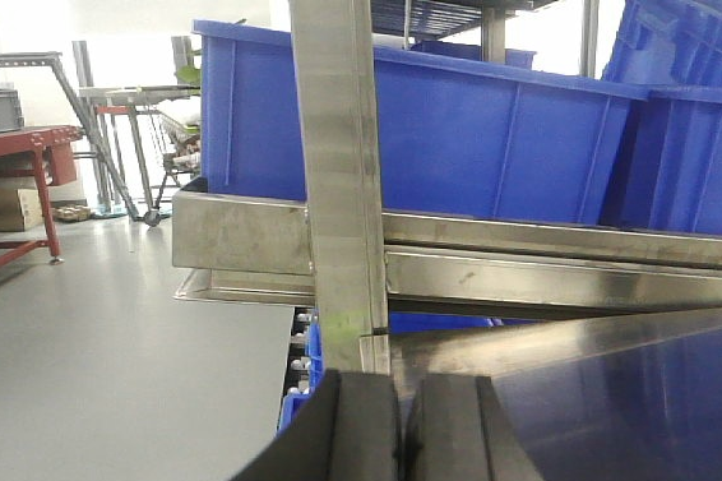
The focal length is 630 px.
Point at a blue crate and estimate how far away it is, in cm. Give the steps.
Position in the image: (721, 156)
Endpoints: (705, 232), (717, 89)
Size in the image = √((717 - 705)² + (232 - 89)²) = 144 px
Actual size ≈ 14.3 cm
Distance = focal length · actual size / size in the image = 630 · 14.3 / 144 = 62.6 cm
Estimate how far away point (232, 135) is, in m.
0.622
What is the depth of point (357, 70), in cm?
48.9
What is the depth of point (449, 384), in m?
0.107
